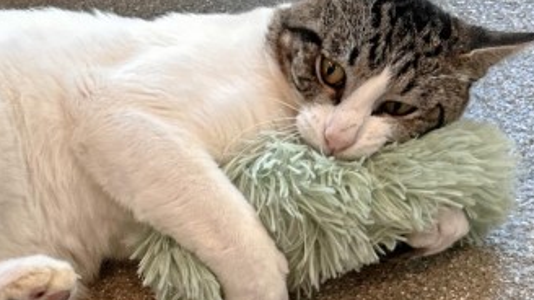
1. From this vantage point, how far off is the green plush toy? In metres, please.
0.870 m
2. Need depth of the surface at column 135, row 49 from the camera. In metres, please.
0.960 m
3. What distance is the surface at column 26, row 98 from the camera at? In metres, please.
0.932 m
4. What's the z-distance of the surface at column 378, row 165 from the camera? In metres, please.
0.895 m
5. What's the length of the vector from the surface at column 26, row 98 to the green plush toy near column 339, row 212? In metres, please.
0.210 m
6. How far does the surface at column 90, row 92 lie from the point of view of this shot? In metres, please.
0.932 m
